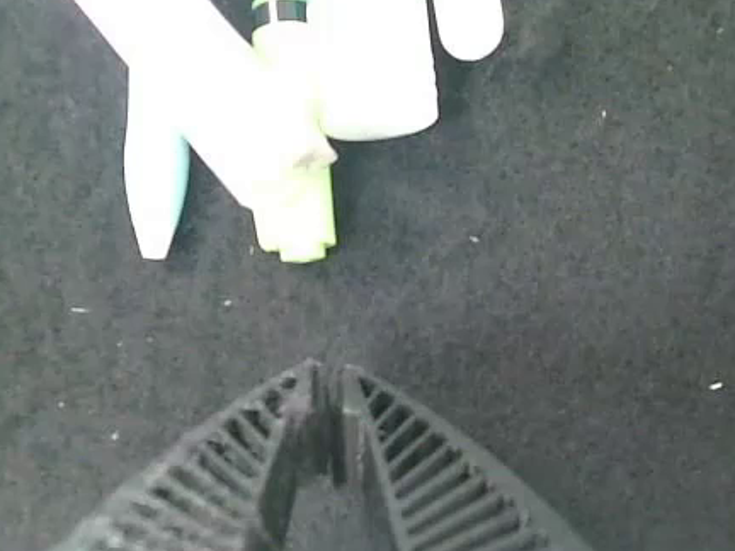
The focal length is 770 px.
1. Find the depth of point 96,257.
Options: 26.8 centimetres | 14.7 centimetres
14.7 centimetres
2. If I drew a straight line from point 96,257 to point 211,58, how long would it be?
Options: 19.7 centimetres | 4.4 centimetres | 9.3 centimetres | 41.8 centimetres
4.4 centimetres
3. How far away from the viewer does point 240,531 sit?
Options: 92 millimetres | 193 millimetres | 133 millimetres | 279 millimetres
92 millimetres
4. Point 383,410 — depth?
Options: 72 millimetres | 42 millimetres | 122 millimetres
122 millimetres
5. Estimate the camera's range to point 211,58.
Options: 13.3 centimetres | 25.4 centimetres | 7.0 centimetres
13.3 centimetres
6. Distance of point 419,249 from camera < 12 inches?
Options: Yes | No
Yes
